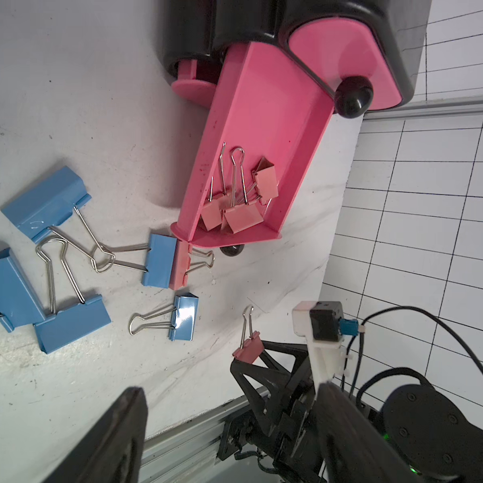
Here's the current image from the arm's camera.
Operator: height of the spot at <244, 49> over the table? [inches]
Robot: 3.7 inches
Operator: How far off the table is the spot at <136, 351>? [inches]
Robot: 0.0 inches
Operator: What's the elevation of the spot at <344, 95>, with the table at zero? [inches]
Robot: 5.8 inches
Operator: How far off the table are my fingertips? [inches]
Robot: 7.1 inches
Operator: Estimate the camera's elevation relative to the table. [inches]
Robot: 9.0 inches
